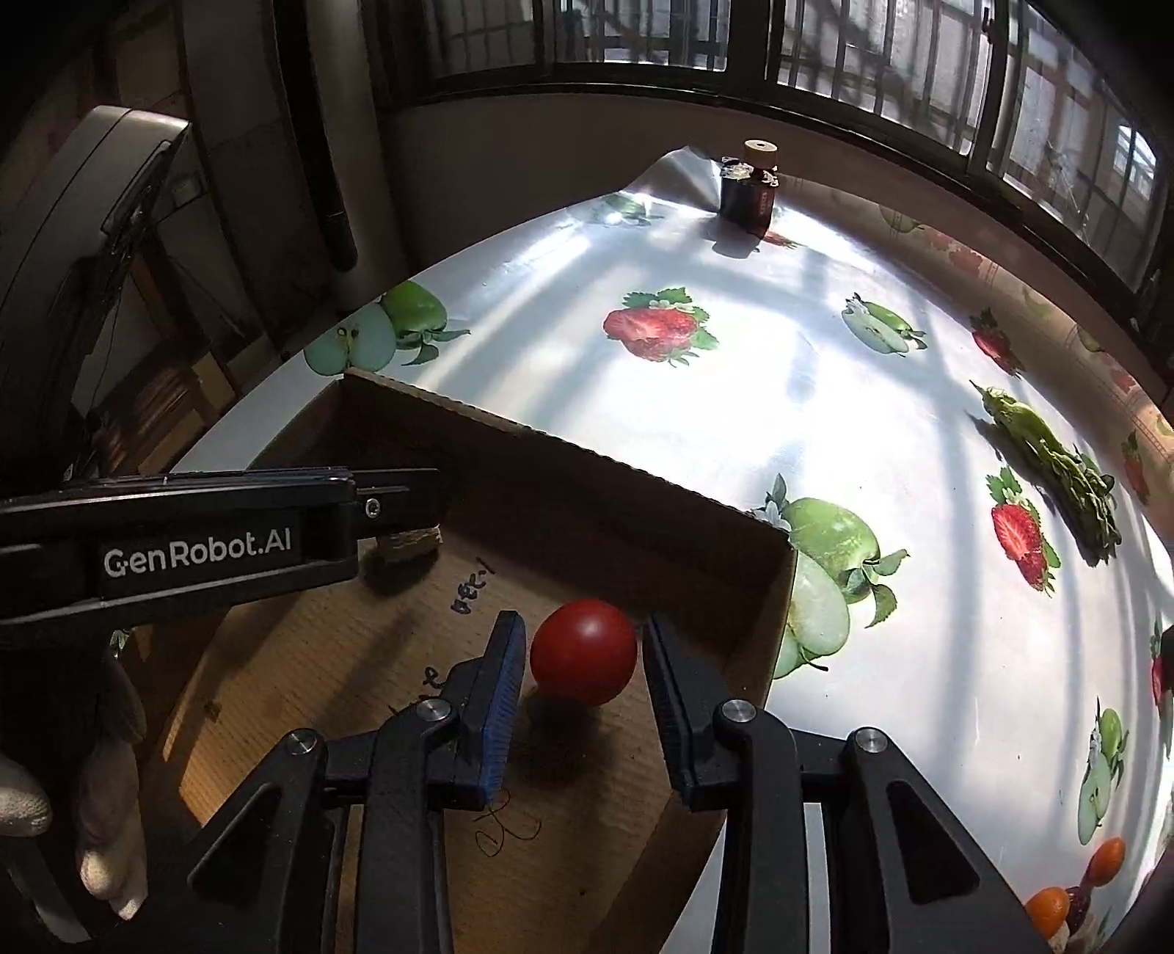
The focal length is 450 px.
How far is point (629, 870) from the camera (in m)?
0.107
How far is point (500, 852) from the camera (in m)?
0.110
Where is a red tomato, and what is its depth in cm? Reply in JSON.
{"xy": [584, 649], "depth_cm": 11.8}
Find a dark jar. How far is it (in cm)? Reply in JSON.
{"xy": [749, 194], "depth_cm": 34.4}
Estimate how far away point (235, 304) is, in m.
1.282
